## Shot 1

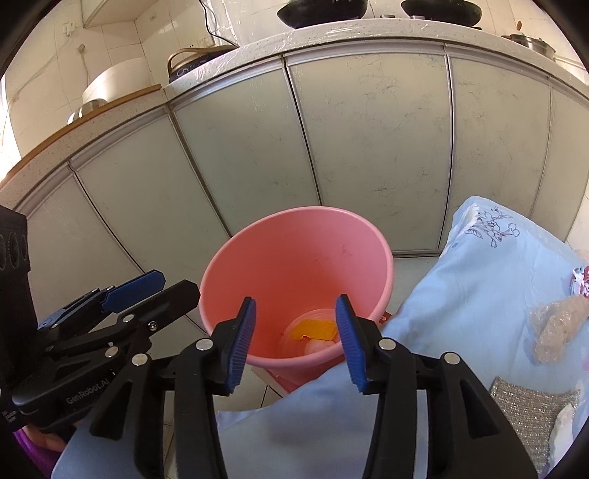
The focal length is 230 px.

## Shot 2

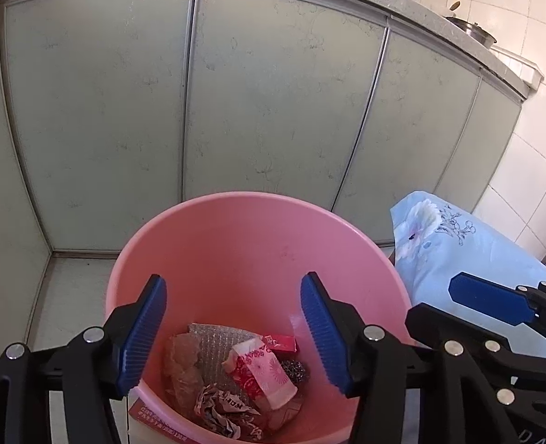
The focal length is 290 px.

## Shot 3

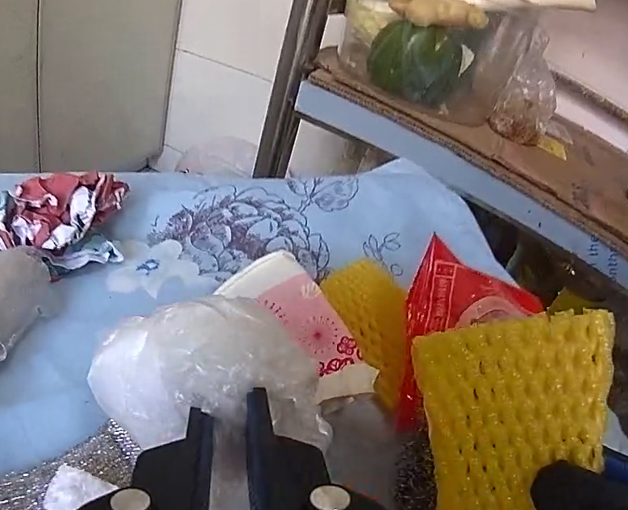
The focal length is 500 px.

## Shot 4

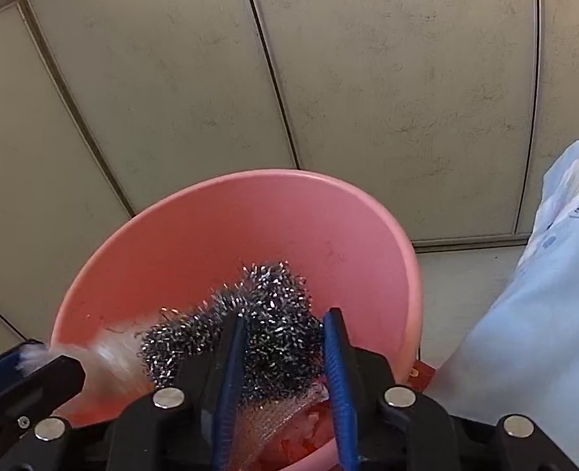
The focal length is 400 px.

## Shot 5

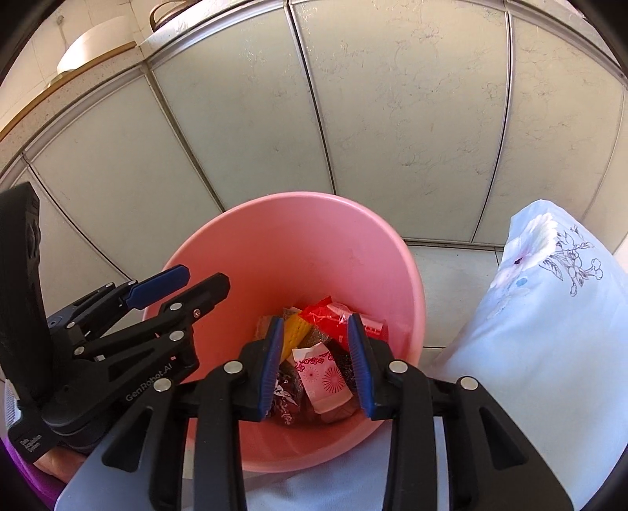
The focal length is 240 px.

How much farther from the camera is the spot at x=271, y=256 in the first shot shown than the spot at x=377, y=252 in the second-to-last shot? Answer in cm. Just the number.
11

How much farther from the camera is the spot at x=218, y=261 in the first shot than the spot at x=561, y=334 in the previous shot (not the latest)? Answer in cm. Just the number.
14

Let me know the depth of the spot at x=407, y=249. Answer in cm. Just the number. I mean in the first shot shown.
74

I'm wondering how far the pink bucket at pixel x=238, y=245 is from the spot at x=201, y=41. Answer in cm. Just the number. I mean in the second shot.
37

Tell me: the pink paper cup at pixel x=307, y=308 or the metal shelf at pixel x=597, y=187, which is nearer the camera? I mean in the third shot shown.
pink paper cup

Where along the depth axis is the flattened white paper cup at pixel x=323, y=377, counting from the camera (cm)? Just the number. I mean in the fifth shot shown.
24

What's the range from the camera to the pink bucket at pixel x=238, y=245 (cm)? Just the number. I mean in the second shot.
30

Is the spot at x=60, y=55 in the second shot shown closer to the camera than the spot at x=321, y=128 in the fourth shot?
yep

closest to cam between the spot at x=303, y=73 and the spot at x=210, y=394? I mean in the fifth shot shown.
spot at x=210, y=394

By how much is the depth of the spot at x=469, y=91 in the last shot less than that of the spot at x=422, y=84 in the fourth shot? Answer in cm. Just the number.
23

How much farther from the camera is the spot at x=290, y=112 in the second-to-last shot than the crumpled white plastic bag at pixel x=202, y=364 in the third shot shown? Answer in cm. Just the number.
48

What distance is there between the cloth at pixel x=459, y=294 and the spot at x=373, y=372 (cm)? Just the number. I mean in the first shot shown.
17

